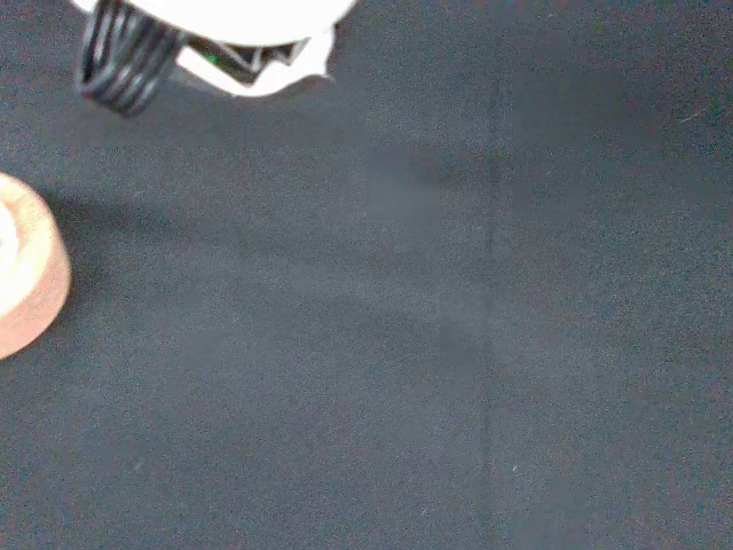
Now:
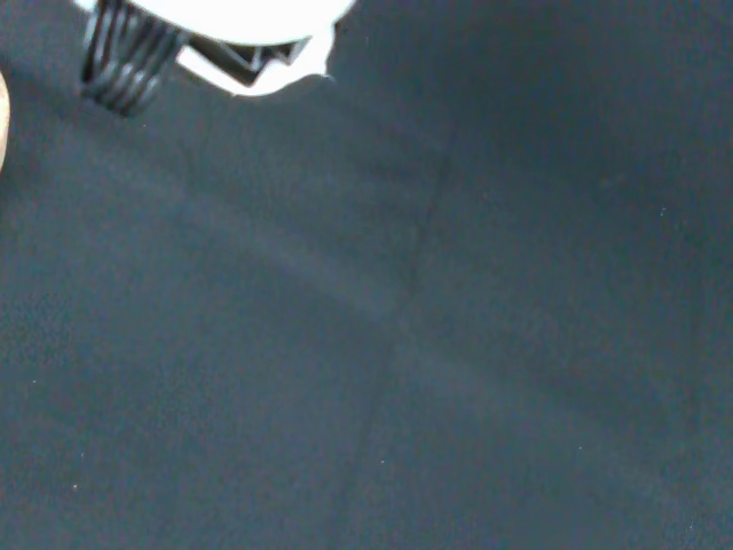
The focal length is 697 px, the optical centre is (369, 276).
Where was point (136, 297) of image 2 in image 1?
[217, 365]
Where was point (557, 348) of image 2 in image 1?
[683, 301]
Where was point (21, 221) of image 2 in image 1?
[98, 327]
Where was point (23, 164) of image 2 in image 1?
[89, 277]
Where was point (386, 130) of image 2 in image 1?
[422, 143]
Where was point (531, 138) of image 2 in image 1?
[581, 102]
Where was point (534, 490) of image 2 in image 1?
[707, 459]
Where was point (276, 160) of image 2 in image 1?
[319, 204]
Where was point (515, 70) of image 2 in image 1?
[542, 46]
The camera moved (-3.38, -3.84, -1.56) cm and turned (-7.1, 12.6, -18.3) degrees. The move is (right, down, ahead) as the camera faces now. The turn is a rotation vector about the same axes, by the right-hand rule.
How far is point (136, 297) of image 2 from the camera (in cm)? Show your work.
Match in image 1: (217, 365)
Lens distortion: small
Without the rotation = (217, 365) rotated by (7.1, -12.6, 18.3) degrees = (41, 201)
Parallax in y = 201 - 297 = -96 px
Pixels from centre = 201 - 276 = -75 px
Depth = (focal length · move down - pixels from centre · move ahead) / parallax = (697 · (-3.84) - (-75) · (-1.56)) / (-96) = (-2676.48 - 117) / (-96) = -2793.48 / (-96) = 29.1 cm
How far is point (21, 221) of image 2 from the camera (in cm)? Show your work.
Match in image 1: (98, 327)
Lens distortion: small
Without the rotation = (98, 327) rotated by (7.1, -12.6, 18.3) degrees = (-87, 117)
Parallax in x = -87 - 21 = -108 px
Pixels from centre = -87 - 369 = -456 px
Depth = (focal length · move right - pixels from centre · move ahead) / parallax = (697 · (-3.38) - (-456) · (-1.56)) / (-108) = (-2355.86 - 711.36) / (-108) = -3067.22 / (-108) = 28.4 cm
